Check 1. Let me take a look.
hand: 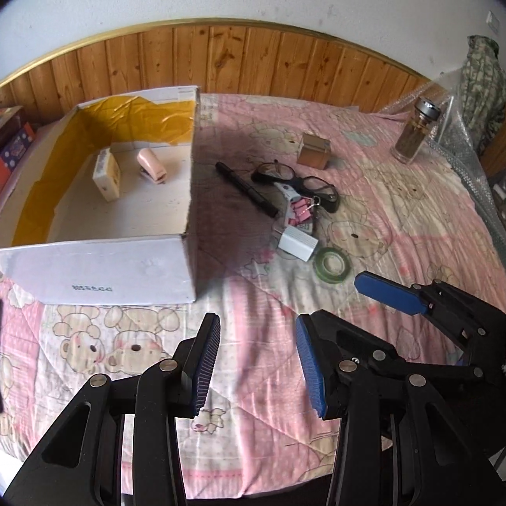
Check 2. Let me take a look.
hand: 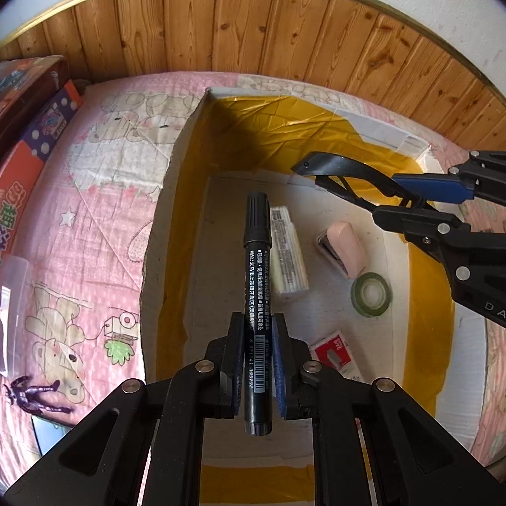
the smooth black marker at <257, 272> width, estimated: 0.5 in
